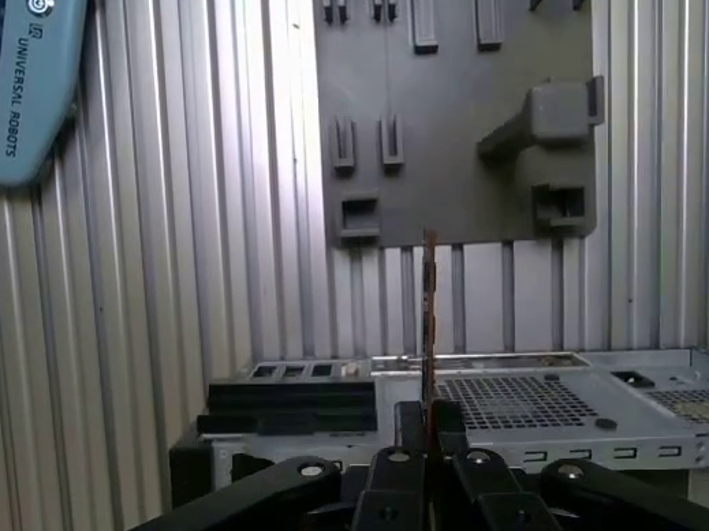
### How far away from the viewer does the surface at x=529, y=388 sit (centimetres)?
~33.0 cm

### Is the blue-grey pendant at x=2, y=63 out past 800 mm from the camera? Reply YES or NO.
NO

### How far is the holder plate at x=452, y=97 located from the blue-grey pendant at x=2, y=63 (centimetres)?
~31.1 cm

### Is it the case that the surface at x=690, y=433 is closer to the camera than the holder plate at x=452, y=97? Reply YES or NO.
YES

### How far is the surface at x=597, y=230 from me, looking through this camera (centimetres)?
~41.2 cm

